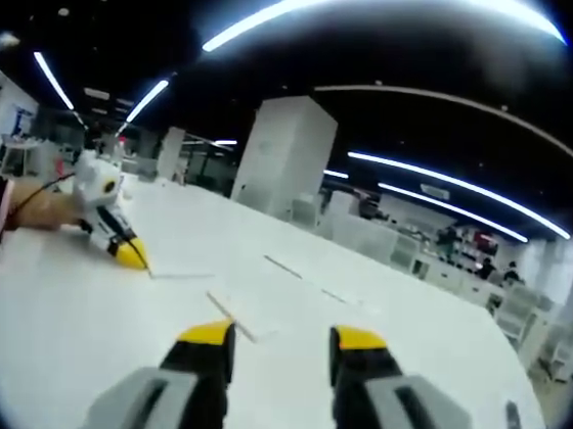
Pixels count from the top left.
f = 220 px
Relative to the camera, is point (x=269, y=354) farther off than point (x=246, y=183)? -> no
Using depth, how far is point (x=261, y=264) from point (x=246, y=183)? Round it. -> roughly 3.1 m
Camera distance of point (x=144, y=189)? Round it. -> roughly 0.9 m
Work out how far point (x=261, y=264) is from the camera's viewpoint. Round it. -> roughly 0.5 m
Please estimate how far point (x=133, y=103) lies from point (x=213, y=174). Round it. -> roughly 3.2 m
How far does point (x=213, y=174) lie from the point of view of this shot? Round it. -> roughly 4.7 m
